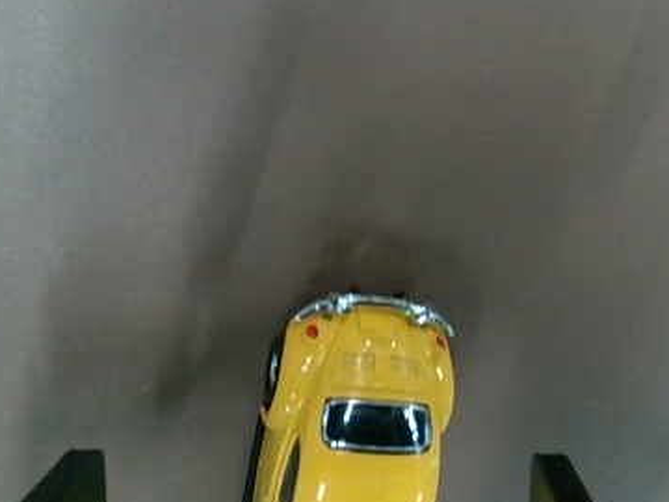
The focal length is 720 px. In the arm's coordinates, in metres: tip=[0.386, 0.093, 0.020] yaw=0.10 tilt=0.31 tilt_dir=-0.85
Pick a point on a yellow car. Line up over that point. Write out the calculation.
Yellow car: pixel (346, 458)
Spot straight below the gripper: (321, 468)
Error right in the picture ≈ 0.005 m
Error up in the picture ≈ 0.010 m
Picture right, in the arm's axes = (cos(yaw), sin(yaw)) = (cos(0.10), sin(0.10)) = (0.995, 0.100)
Picture up, in the arm's axes = (-sin(yaw), cos(yaw)) = (-0.100, 0.995)
Move = error right × picture right + error up × picture up = 0.005 × (0.995, 0.100) + 0.010 × (-0.100, 0.995) = (0.004, 0.010) m
Goal = tip + move = (0.386, 0.093) + (0.004, 0.010) = (0.390, 0.103) m
Distance to move = √(0.004² + 0.010²) = 0.011 m
Lined up to begin with (within 0.02 m)? 0.011 < 0.02, so yes
